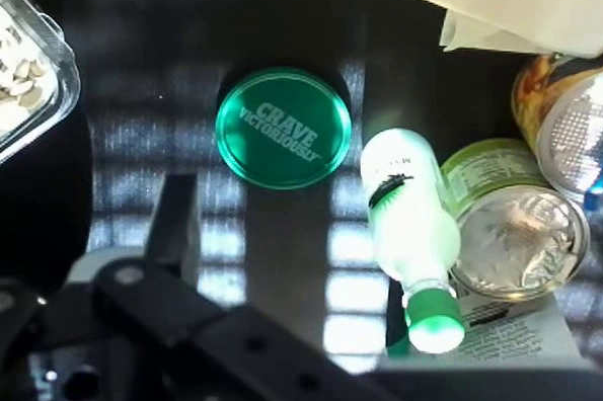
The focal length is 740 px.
Prompt: Is the green lid at (284, 114) small enough across to fit a 5 cm opening?
Response: no

Prompt: Now find how far the can at (523, 226) is from the green lid at (284, 114). [cm]
Response: 15.9 cm

Prompt: Tell me how far into the scene the green lid at (284, 114) sits, measured from the camera. [cm]
Response: 47.3 cm

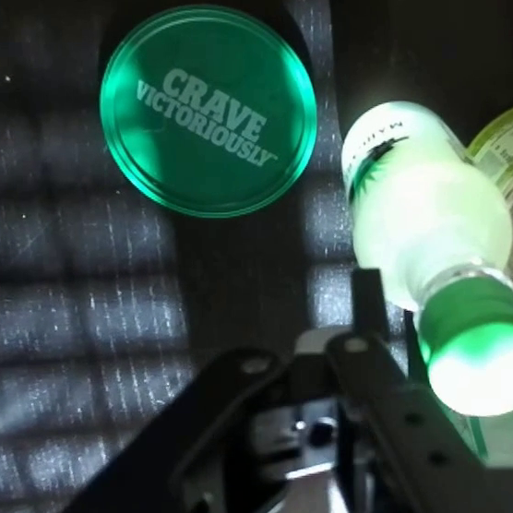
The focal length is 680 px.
Prompt: Tell me how far into the scene the green lid at (209, 116) sits, measured from the camera. [cm]
Response: 27.7 cm

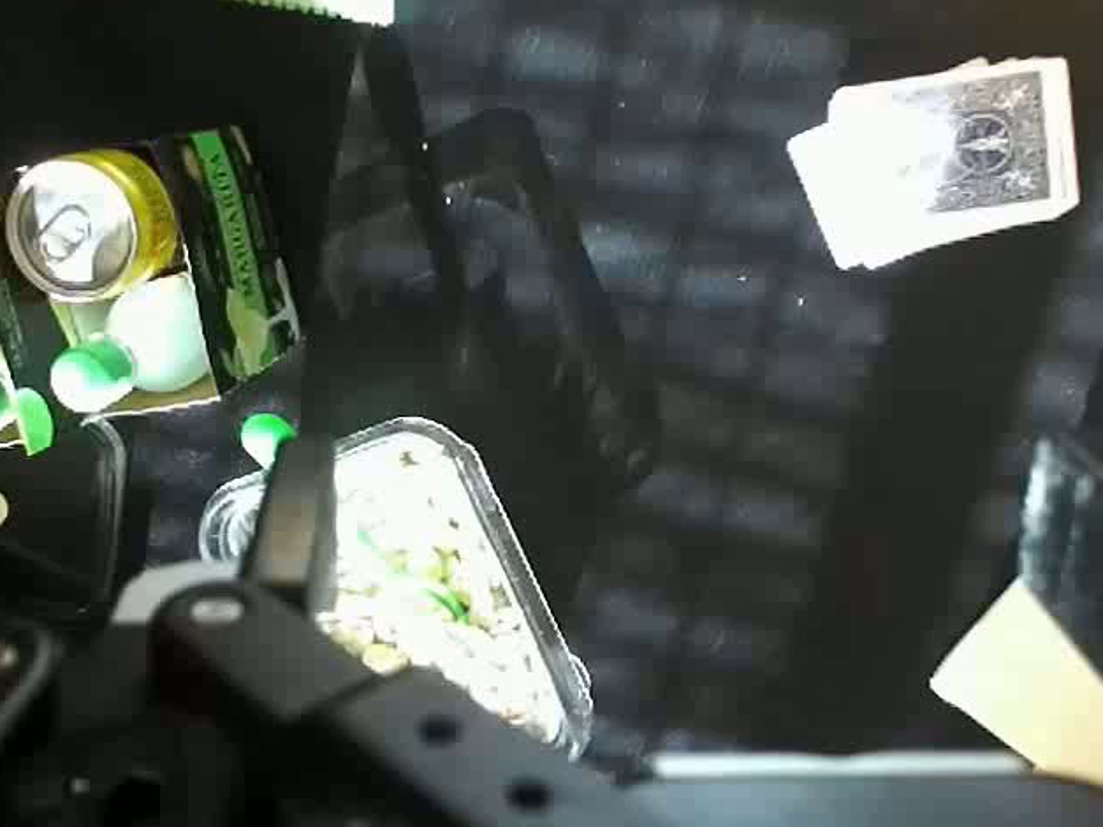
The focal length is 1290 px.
Prompt: Tell me how far into the scene the can at (94, 238) sits, measured from the camera. [cm]
Response: 49.8 cm

